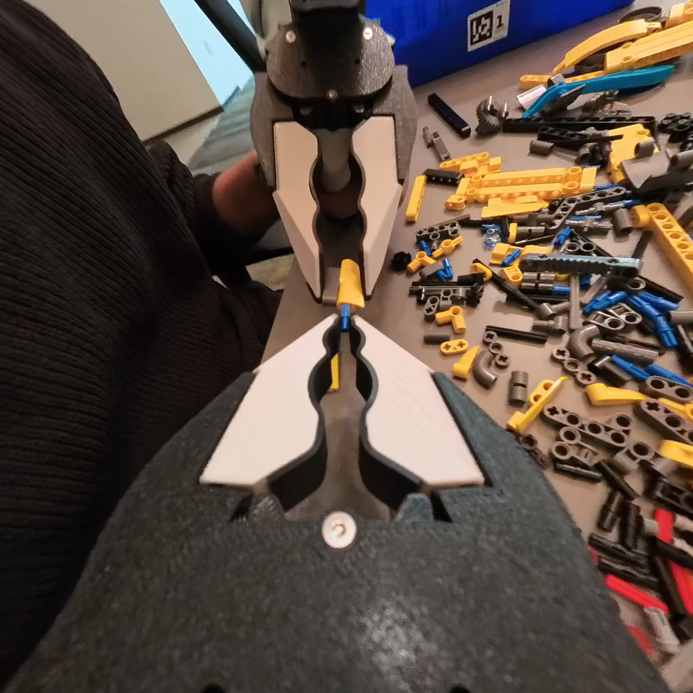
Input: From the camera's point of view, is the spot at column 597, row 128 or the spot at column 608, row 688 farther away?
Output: the spot at column 597, row 128
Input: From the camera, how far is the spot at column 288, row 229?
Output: 0.164 metres
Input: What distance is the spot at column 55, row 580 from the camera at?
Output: 0.157 metres
